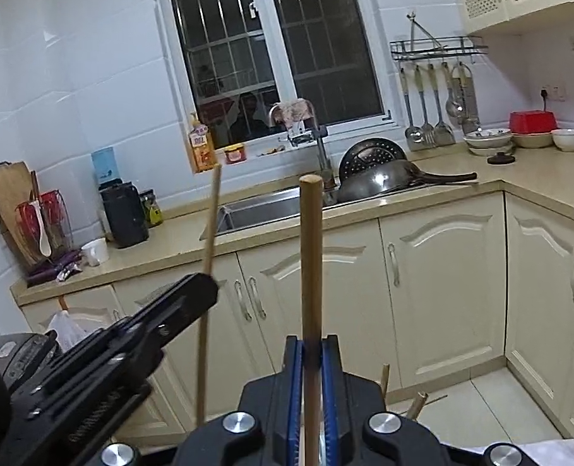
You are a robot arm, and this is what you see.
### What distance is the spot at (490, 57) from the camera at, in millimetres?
1504

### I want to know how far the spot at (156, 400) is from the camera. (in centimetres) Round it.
131

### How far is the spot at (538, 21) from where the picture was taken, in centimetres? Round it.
110

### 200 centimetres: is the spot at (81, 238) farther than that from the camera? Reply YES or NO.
NO.

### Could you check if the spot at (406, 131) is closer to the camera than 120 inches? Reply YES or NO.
YES.

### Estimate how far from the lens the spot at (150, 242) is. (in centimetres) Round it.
137

